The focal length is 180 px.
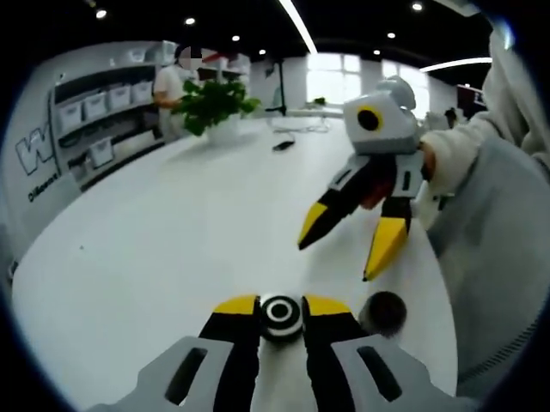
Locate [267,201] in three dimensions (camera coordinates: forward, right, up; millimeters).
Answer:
(303, -18, 14)

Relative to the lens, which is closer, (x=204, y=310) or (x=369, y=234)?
(x=204, y=310)

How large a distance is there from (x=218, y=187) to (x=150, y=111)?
278.2 centimetres

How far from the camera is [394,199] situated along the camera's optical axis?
0.130m

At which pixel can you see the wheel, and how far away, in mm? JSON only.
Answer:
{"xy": [282, 315], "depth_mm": 123}

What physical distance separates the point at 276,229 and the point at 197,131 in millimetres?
600

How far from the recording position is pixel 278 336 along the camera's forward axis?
110mm

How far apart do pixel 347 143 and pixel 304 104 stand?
464.9cm

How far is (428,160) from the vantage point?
5.77 inches

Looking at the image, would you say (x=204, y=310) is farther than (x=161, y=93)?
No

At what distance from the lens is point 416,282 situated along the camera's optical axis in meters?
0.146

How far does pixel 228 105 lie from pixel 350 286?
66.9 centimetres

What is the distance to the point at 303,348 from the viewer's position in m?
0.113

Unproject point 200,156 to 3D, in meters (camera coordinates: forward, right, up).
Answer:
(0.589, -0.276, 0.190)

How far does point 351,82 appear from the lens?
3.757 m

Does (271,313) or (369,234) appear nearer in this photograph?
(271,313)

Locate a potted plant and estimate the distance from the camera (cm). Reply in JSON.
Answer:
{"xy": [215, 104], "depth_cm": 55.8}

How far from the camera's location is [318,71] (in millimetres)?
3852

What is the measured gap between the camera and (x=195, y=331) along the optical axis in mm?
123
